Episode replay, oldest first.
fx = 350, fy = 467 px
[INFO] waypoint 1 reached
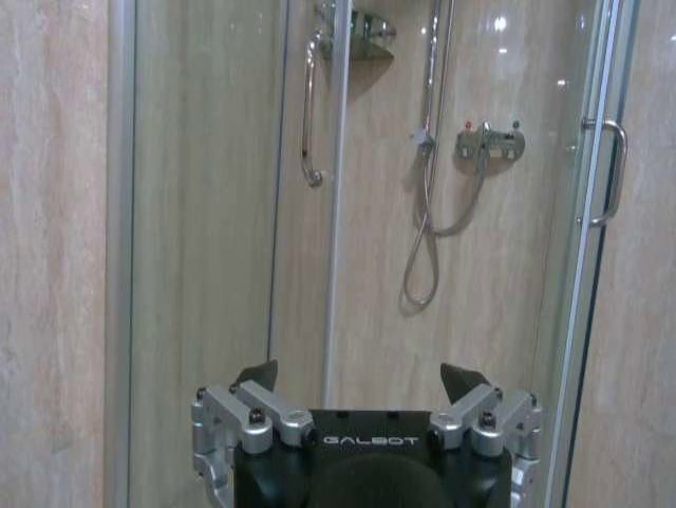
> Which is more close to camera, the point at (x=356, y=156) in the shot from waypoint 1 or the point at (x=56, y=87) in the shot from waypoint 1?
Of the point at (x=356, y=156) in the shot from waypoint 1 and the point at (x=56, y=87) in the shot from waypoint 1, the one in front from the camera's view is the point at (x=56, y=87) in the shot from waypoint 1.
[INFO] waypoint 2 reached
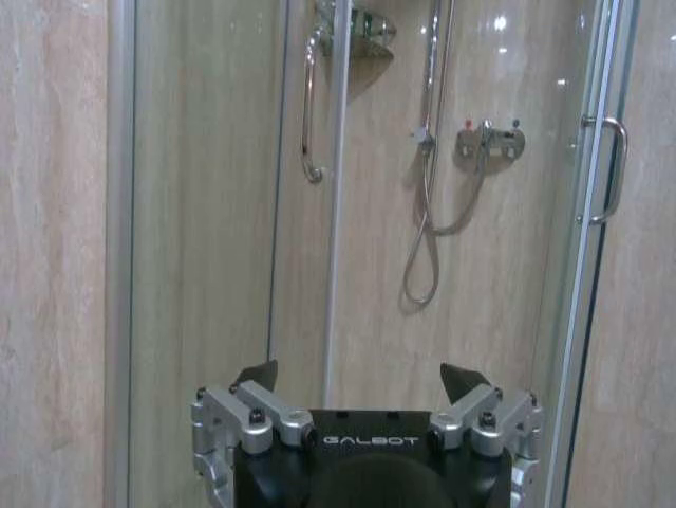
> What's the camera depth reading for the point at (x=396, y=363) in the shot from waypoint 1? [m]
From where the picture was taken, the point at (x=396, y=363) in the shot from waypoint 1 is about 1.258 m away.
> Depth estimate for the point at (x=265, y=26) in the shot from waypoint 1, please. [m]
In camera coordinates, the point at (x=265, y=26) in the shot from waypoint 1 has a depth of 0.976 m.
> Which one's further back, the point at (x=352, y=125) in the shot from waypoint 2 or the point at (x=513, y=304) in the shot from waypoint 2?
Given the point at (x=352, y=125) in the shot from waypoint 2 and the point at (x=513, y=304) in the shot from waypoint 2, the farther one from the lens is the point at (x=352, y=125) in the shot from waypoint 2.
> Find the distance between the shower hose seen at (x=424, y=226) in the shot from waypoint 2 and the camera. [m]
The image puts the shower hose seen at (x=424, y=226) in the shot from waypoint 2 at a depth of 1.219 m.
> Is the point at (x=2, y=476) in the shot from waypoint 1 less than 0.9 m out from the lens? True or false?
True.
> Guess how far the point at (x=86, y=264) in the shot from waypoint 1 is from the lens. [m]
The z-distance from the camera to the point at (x=86, y=264) in the shot from waypoint 1 is 0.648 m.
